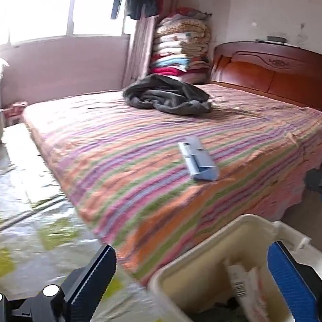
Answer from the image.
* **required jaw opening for the pale blue box at (197,158) (centimetres):** 5.4
* **closer to viewer the bed at (156,165) vs the grey garment at (167,94):** bed
* **front-most of the white bin at (180,274), the pale blue box at (197,158):** white bin
